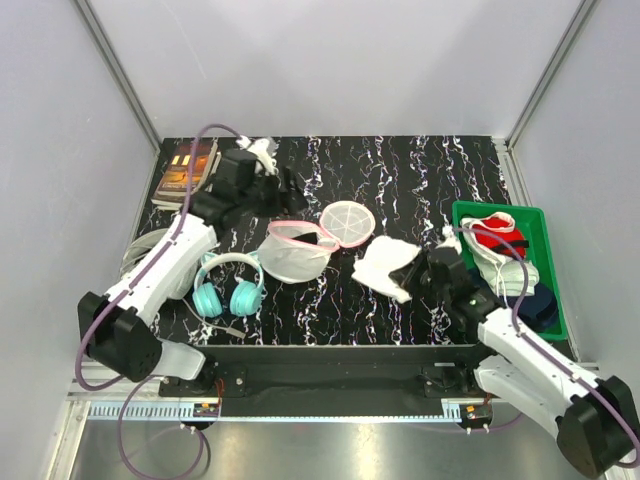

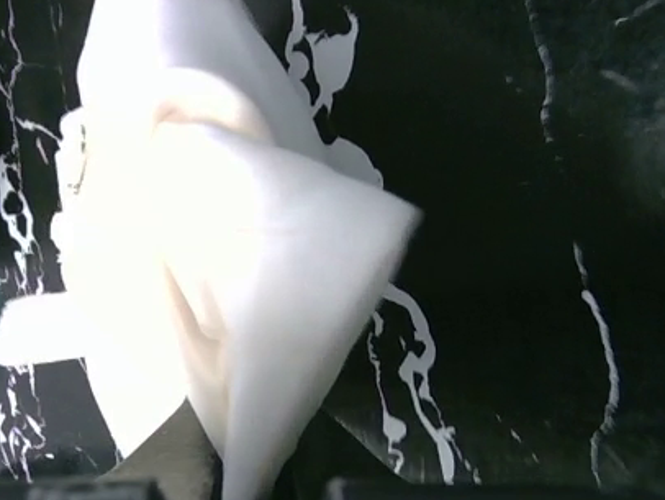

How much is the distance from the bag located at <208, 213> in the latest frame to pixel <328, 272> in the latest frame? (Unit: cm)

Around 2.0 centimetres.

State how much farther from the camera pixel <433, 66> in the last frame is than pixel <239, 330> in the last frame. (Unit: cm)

Around 6.6 centimetres.

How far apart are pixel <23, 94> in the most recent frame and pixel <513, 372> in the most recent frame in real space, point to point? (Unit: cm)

Around 21.4 centimetres.

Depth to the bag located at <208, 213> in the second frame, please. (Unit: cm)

Around 9.3 centimetres.

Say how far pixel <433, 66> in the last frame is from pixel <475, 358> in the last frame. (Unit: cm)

Around 6.9 centimetres.

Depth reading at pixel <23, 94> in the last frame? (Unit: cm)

Around 25.1 centimetres.

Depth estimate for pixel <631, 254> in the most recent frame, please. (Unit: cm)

Around 13.6 centimetres.

